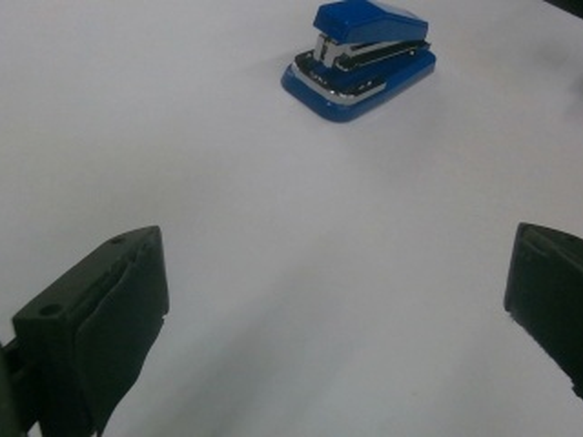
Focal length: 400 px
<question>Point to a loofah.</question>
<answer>not visible</answer>
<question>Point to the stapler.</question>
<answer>x=357, y=59</answer>
